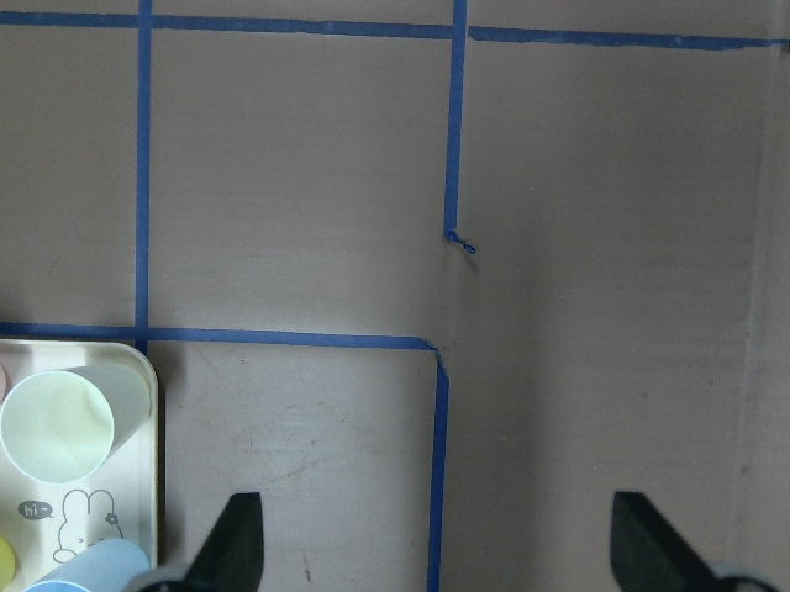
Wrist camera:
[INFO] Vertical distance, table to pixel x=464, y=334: 0 cm
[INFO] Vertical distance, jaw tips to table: 29 cm
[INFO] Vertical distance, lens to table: 45 cm
